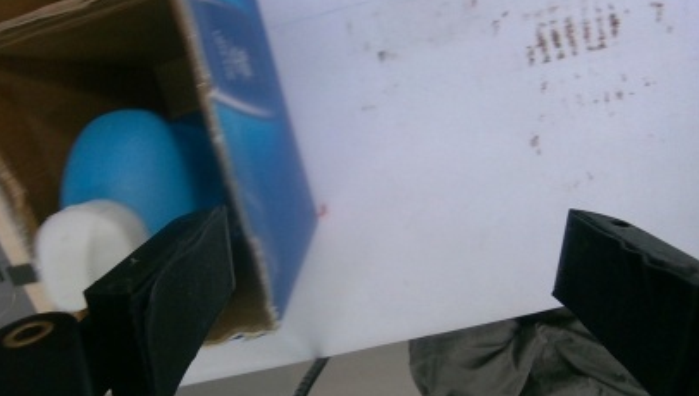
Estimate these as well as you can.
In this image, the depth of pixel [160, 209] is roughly 5.9 inches.
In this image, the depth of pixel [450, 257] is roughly 13.2 inches.
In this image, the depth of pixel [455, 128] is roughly 12.0 inches.
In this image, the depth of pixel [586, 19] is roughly 11.2 inches.
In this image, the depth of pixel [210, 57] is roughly 5.9 inches.
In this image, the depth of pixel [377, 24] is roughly 11.2 inches.
